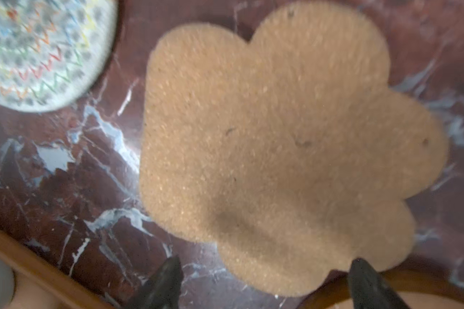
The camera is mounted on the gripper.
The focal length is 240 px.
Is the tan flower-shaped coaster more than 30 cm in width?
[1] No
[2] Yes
1
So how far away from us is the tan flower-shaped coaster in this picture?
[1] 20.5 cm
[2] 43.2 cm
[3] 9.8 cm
3
